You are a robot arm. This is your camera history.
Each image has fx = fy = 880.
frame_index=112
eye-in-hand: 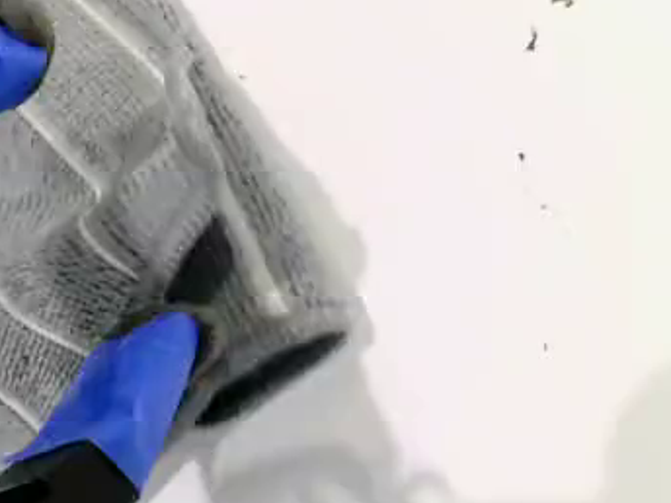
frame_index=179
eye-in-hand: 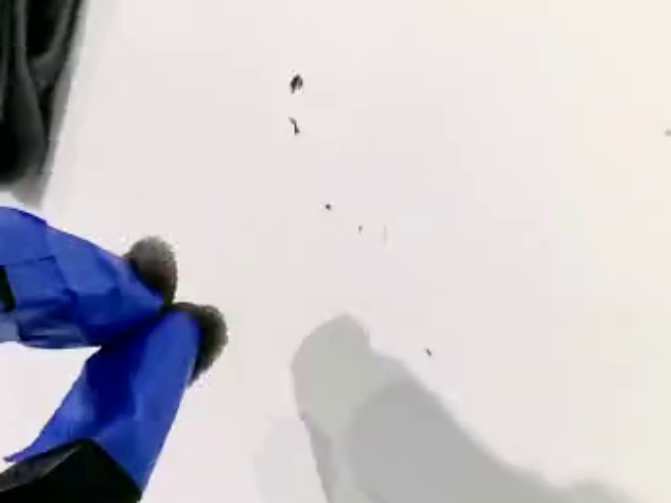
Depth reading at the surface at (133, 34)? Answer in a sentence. The distance between the lens and the surface at (133, 34) is 23.3 centimeters.
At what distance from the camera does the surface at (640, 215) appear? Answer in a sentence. Seen from the camera, the surface at (640, 215) lies at a depth of 11.0 centimeters.
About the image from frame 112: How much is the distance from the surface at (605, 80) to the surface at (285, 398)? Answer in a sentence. Between the surface at (605, 80) and the surface at (285, 398), the distance is 9.4 centimeters.
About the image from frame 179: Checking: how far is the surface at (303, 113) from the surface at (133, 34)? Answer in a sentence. The Euclidean distance from the surface at (303, 113) to the surface at (133, 34) measures 8.8 centimeters.
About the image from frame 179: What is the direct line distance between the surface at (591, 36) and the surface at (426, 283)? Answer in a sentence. The vector from the surface at (591, 36) to the surface at (426, 283) has a length of 4.2 centimeters.
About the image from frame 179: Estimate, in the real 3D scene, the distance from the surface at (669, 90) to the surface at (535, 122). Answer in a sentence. The segment joining the surface at (669, 90) and the surface at (535, 122) has a length of 1.9 centimeters.
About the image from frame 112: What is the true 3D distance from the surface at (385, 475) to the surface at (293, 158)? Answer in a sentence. In the real scene, the surface at (385, 475) and the surface at (293, 158) are separated by 7.0 centimeters, point to point.
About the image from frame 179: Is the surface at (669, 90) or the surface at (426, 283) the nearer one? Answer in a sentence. For the surface at (669, 90) versus the surface at (426, 283), closer to the camera is the surface at (669, 90).
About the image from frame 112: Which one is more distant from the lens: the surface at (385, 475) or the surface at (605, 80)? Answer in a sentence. Comparing the surface at (605, 80) and the surface at (385, 475), the more distant object is the surface at (385, 475).
